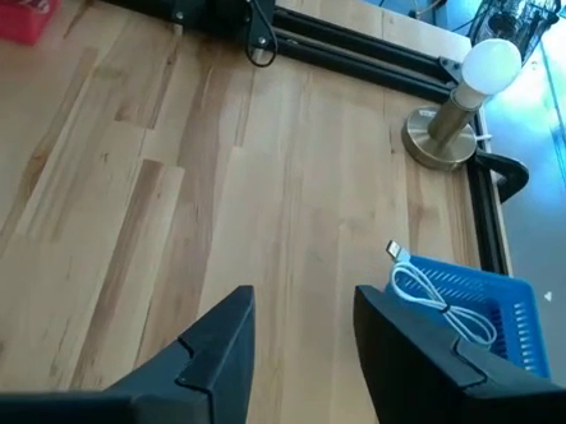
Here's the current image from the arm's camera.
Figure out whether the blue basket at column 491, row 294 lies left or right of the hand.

Right

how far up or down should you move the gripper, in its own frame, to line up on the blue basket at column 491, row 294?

Down 164 mm

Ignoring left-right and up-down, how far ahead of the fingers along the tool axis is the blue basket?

295 mm

